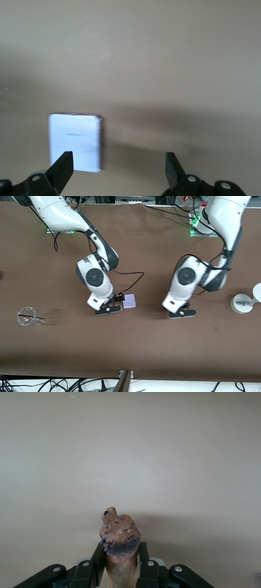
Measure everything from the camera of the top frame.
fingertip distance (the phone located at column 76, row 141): 9.4cm.
